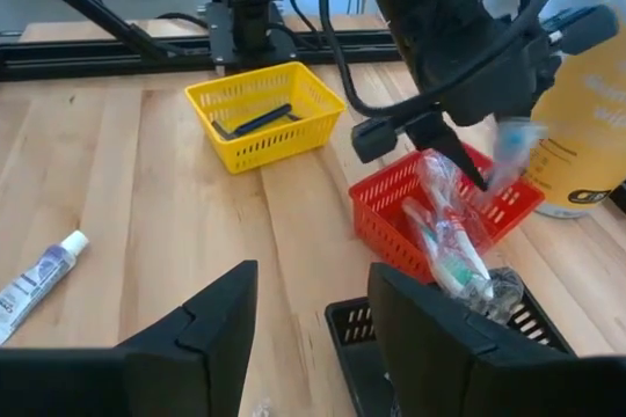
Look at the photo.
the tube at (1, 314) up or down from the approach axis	down
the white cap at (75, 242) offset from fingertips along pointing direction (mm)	202
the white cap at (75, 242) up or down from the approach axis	down
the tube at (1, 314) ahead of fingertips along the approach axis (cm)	14.9
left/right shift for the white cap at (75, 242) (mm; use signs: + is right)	-194
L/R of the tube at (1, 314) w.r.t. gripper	left
